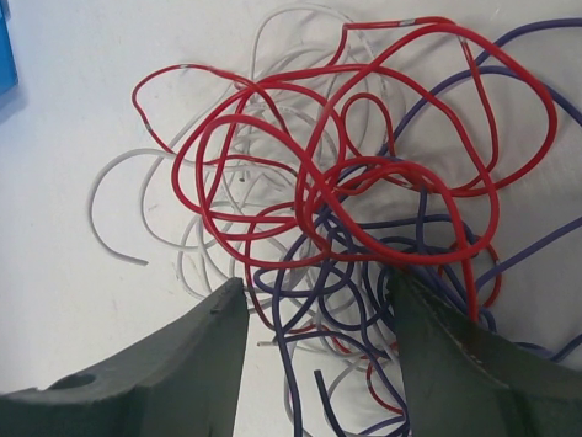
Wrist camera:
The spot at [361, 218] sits 16 cm from the camera.
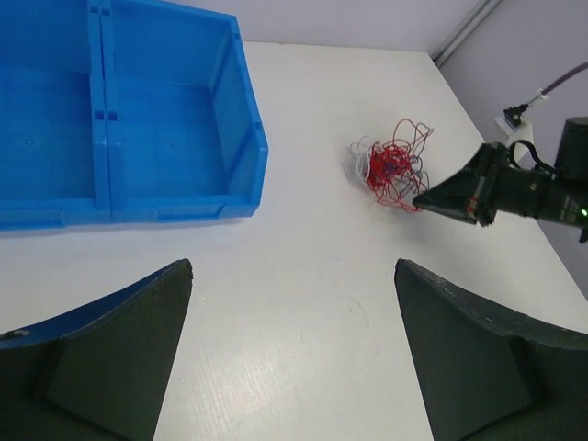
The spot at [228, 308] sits 40 cm from the camera.
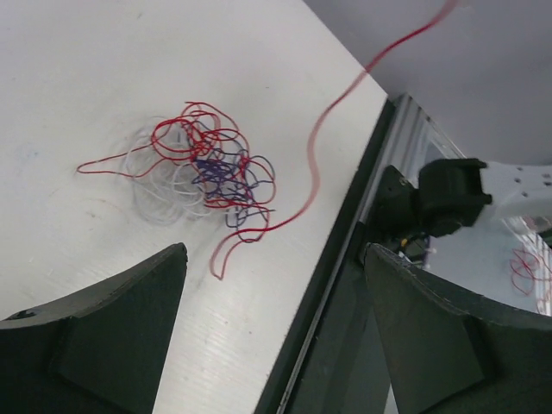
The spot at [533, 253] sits 78 cm from the camera.
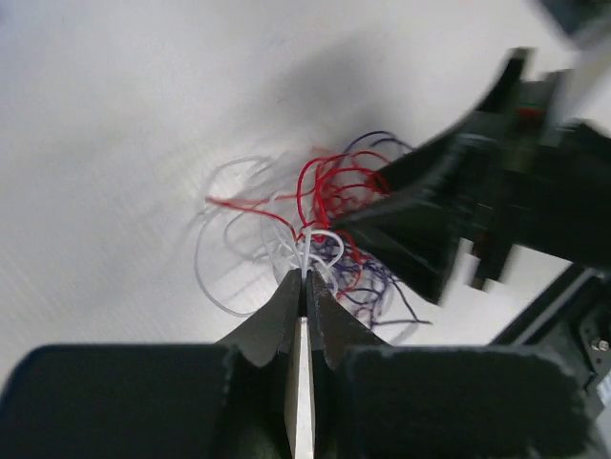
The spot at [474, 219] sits 15 cm from the camera.
